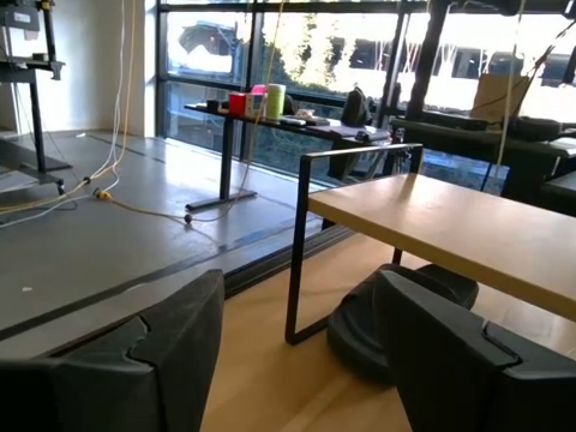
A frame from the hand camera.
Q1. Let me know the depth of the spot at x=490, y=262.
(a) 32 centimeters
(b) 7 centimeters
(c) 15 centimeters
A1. (a) 32 centimeters

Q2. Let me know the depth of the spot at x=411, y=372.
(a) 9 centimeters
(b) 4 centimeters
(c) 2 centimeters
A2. (a) 9 centimeters

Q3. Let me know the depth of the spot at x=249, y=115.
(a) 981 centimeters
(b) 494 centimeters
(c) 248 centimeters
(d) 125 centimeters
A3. (c) 248 centimeters

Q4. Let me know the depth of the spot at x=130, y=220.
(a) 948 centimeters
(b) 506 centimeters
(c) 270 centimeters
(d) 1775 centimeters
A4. (c) 270 centimeters

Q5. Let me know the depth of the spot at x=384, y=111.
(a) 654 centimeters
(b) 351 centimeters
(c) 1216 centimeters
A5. (b) 351 centimeters

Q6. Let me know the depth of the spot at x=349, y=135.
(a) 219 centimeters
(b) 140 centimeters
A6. (a) 219 centimeters

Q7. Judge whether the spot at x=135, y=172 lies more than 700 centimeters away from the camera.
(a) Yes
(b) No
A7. (b) No

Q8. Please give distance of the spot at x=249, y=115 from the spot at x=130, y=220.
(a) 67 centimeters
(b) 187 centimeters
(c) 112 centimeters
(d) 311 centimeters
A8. (c) 112 centimeters

